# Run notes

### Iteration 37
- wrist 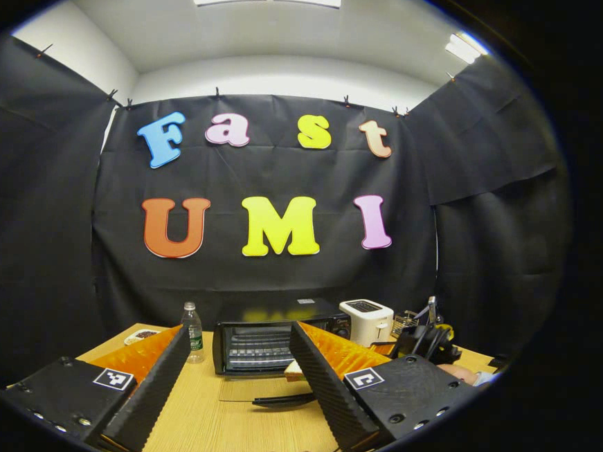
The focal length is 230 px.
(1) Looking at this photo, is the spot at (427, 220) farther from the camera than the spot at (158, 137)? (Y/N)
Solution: Y
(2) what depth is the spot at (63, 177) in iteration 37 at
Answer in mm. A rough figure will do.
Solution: 447 mm

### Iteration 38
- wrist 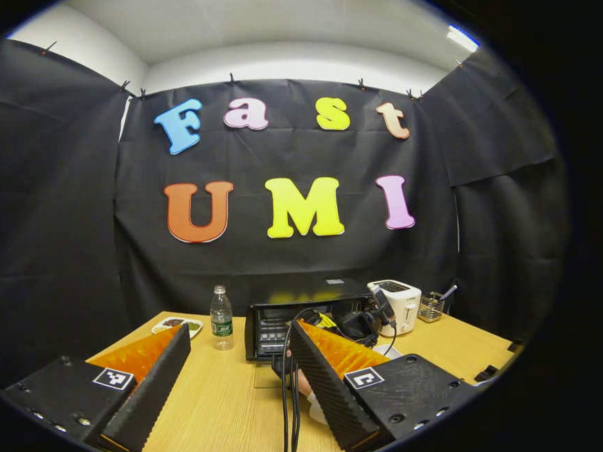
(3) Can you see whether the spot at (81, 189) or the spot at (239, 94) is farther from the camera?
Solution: the spot at (239, 94)
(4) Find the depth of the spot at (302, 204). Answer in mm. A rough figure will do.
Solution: 932 mm
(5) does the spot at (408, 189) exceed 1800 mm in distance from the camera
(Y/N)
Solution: N
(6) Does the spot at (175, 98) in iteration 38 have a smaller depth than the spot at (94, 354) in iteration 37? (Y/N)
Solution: N
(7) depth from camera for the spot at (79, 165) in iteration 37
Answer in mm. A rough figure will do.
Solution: 523 mm
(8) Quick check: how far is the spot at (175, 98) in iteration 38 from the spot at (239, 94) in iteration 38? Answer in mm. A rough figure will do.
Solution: 359 mm
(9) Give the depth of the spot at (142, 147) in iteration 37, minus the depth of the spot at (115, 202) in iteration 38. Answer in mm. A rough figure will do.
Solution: 110 mm
